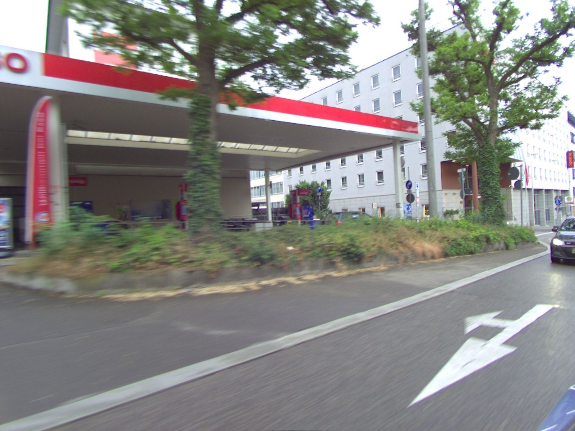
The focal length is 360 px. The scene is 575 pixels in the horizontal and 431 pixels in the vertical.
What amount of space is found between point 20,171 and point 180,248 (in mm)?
20491

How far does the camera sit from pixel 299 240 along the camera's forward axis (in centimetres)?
899

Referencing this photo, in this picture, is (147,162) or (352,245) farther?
(147,162)

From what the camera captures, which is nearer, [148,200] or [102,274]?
[102,274]

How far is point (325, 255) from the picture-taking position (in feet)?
28.4

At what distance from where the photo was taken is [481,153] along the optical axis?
16263 millimetres

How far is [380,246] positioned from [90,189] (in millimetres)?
20888

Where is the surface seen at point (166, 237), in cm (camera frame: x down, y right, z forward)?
(43, -246, 729)

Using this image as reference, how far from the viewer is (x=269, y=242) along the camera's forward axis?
806cm

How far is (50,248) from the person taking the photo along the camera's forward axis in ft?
21.0

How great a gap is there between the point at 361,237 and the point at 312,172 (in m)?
44.2

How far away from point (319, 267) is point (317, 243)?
0.53 m

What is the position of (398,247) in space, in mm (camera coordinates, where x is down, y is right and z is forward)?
(908, 3266, 10426)

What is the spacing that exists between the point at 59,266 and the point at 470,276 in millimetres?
8378

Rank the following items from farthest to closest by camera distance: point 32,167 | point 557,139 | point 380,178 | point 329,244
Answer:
1. point 557,139
2. point 380,178
3. point 32,167
4. point 329,244

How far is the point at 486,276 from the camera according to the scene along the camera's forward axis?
8.38 metres

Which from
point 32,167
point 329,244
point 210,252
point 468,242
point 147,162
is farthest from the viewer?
point 147,162

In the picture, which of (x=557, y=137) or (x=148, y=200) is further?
(x=557, y=137)

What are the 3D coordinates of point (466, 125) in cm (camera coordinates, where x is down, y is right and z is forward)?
(-470, 966, 1902)

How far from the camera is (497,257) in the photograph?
463 inches

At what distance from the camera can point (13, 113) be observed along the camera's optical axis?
41.2 ft

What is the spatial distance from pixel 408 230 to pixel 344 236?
9.67 feet

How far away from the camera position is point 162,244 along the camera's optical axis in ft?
22.3
